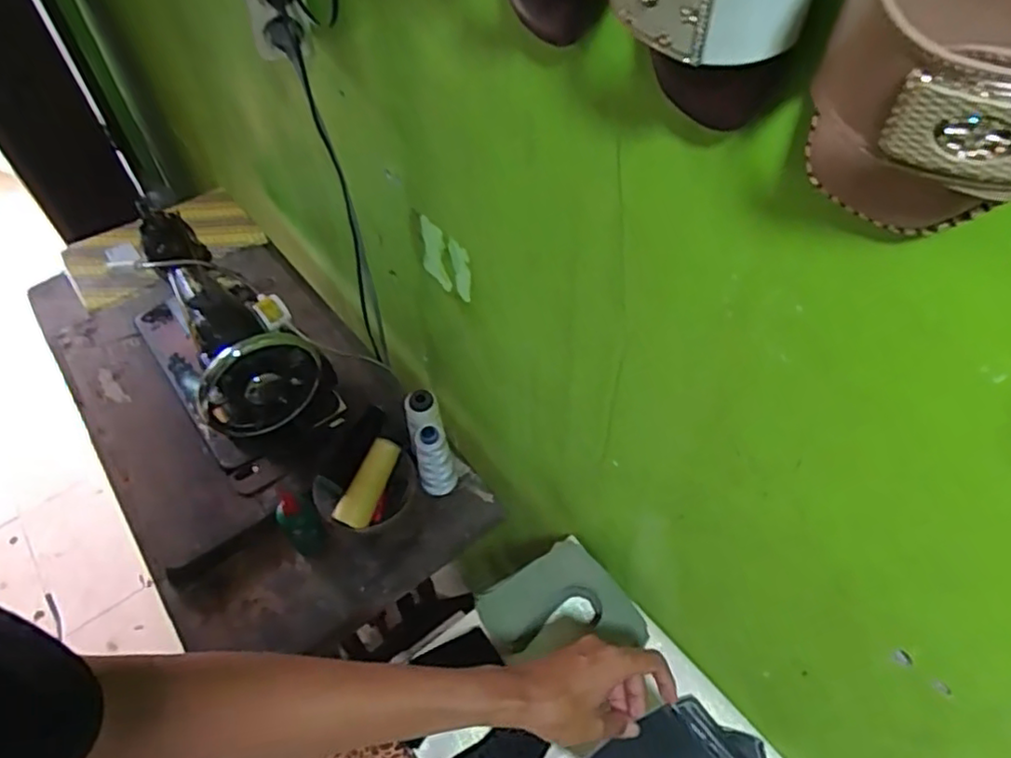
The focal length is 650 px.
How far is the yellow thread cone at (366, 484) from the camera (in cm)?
78.1
